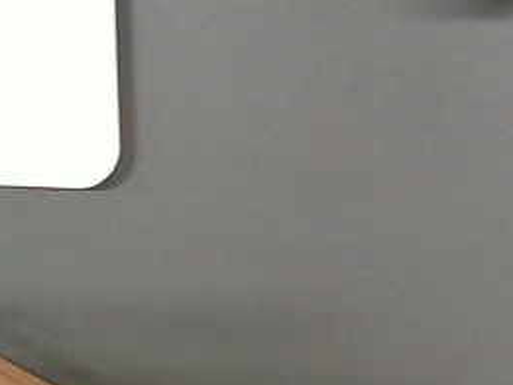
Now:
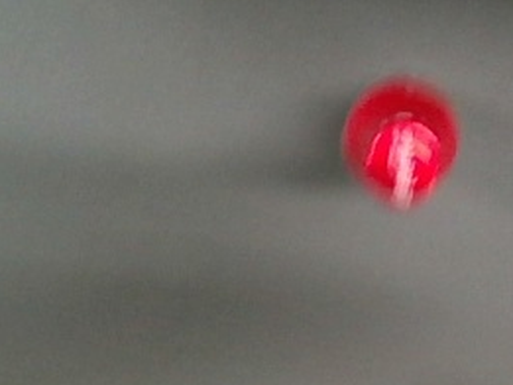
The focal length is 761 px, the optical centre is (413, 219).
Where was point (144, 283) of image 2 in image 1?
[358, 110]
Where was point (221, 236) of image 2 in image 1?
[413, 64]
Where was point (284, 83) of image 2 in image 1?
out of view
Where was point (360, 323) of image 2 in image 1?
out of view
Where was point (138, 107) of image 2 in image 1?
out of view
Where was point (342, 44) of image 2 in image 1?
out of view
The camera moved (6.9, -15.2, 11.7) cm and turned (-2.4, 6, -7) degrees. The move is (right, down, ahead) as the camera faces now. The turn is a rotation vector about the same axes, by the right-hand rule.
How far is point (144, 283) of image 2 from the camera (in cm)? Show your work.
Same point in image 1: (358, 110)
Lens distortion: small
With the camera's turn undone = (358, 110) rotated by (2.4, -6, 7) degrees = (293, 65)
Disparity in y = 65 - 283 = -218 px
Pixels from centre = 65 - 219 = -154 px
Depth = (focal length * move down - pixels from centre * move ahead) / disparity = (761 * (-15.2) - (-154) * 11.7) / (-218) = (-11567.2 - (-1801.8)) / (-218) = -9765.4 / (-218) = 44.8 cm
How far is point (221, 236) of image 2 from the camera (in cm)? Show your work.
Same point in image 1: (413, 64)
Lens distortion: small
With the camera's turn undone = (413, 64) rotated by (2.4, -6, 7) degrees = (354, 26)
Disparity in y = 26 - 236 = -210 px
Pixels from centre = 26 - 219 = -193 px
Depth = (focal length * move down - pixels from centre * move ahead) / disparity = (761 * (-15.2) - (-193) * 11.7) / (-210) = (-11567.2 - (-2258.1)) / (-210) = -9309.1 / (-210) = 44.3 cm
